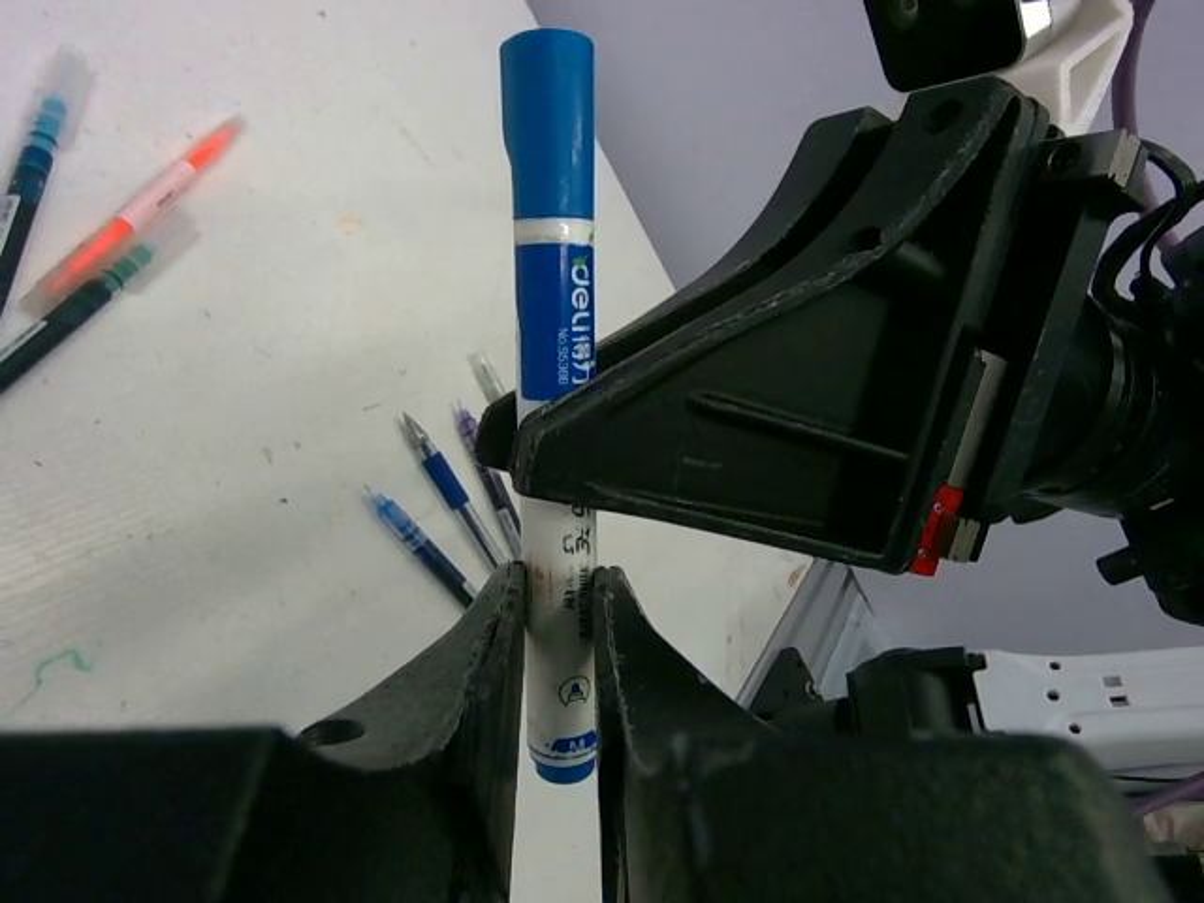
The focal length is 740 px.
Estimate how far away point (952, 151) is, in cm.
14.0
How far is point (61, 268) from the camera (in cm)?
26.5
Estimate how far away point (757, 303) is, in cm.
14.0
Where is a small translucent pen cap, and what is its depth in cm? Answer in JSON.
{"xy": [57, 113], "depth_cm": 28.3}
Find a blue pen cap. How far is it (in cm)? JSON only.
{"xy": [546, 61], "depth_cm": 12.3}
